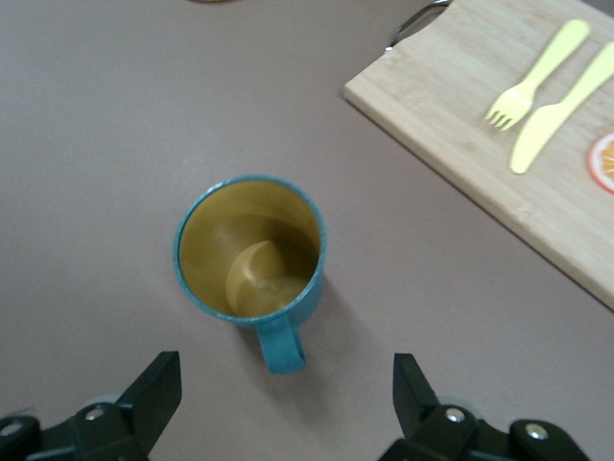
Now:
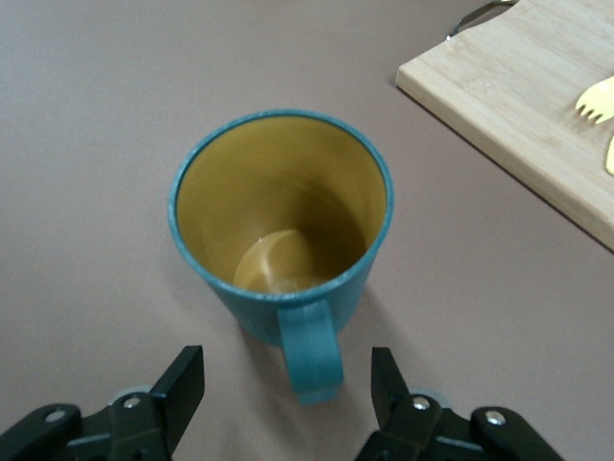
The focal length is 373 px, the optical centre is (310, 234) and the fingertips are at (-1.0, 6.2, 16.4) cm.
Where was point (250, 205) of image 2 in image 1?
[230, 233]
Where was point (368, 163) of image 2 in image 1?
[307, 205]
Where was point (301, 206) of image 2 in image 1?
[269, 225]
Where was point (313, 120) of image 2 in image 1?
[266, 181]
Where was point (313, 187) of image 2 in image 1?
[275, 215]
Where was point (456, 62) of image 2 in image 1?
[394, 75]
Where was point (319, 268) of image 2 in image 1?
[290, 269]
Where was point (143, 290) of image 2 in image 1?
[156, 300]
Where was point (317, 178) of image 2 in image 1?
[277, 210]
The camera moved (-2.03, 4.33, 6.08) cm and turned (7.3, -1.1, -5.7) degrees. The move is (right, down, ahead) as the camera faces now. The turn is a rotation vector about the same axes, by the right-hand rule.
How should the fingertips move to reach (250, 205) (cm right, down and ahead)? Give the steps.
In image 1: (230, 233)
Lens distortion: small
Corrected for the turn = (230, 233) rotated by (-7.3, 1.1, 5.7) degrees = (235, 273)
Shift in y = 273 − 205 = 68 px
Pixels from centre = 273 − 234 = 39 px
Depth = (focal length × move down − pixels from centre × move ahead) / shift = (373 × 4.33 − 39 × 6.08) / 68 = (1615.09 − 237.12) / 68 = 1377.97 / 68 = 20.3 cm
Right of the camera = (x − centre x) × depth / focal length = (250 − 310) × 20.3 / 373 = -3.3 cm
Down from the camera = (y − centre y) × depth / focal length = (205 − 234) × 20.3 / 373 = -1.6 cm
From the fingertips = (right, down, depth) − fingertips = (-3.3, -1.6, 20.3) − (-1.0, 6.2, 16.4) = (-2.3, -7.8, 3.9) cm
Is that point where the fingertips would close? no
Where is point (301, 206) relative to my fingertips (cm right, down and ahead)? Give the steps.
In image 1: (269, 225)
Lens distortion: small
Corrected for the turn = (269, 225) rotated by (-7.3, 1.1, 5.7) degrees = (275, 269)
Shift in y = 269 − 206 = 63 px
Pixels from centre = 269 − 234 = 35 px
Depth = (focal length × move down − pixels from centre × move ahead) / shift = (373 × 4.33 − 35 × 6.08) / 63 = (1615.09 − 212.8) / 63 = 1402.29 / 63 = 22.3 cm
Right of the camera = (x − centre x) × depth / focal length = (301 − 310) × 22.3 / 373 = -0.5 cm
Down from the camera = (y − centre y) × depth / focal length = (206 − 234) × 22.3 / 373 = -1.7 cm
From the fingertips = (right, down, depth) − fingertips = (-0.5, -1.7, 22.3) − (-1.0, 6.2, 16.4) = (0.5, -7.9, 5.9) cm
Is that point where the fingertips would close? no
